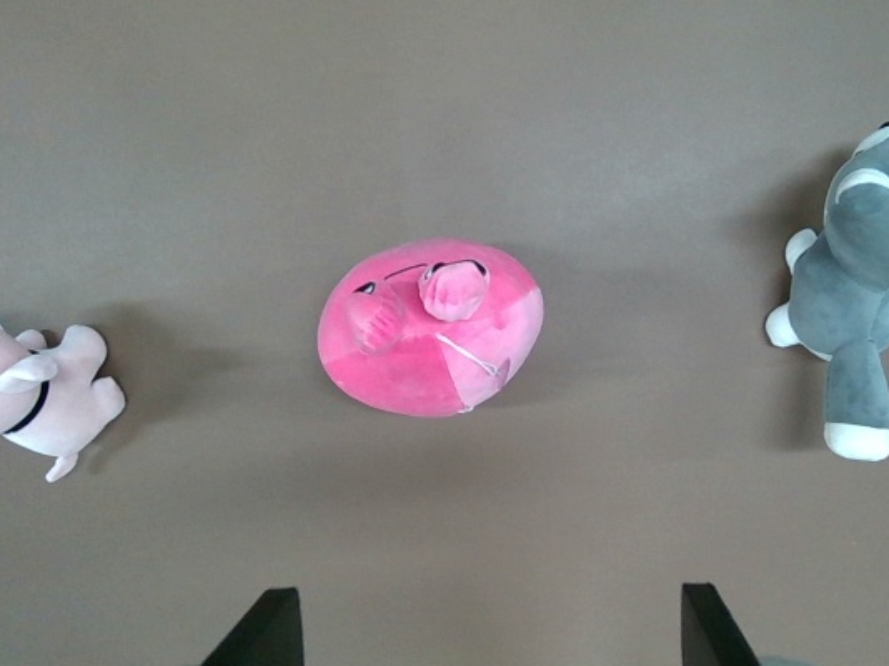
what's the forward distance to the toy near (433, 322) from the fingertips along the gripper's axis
Still 31.6 centimetres.
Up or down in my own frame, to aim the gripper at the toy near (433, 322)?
You'd move up.
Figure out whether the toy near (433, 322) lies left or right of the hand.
Left, no doubt.
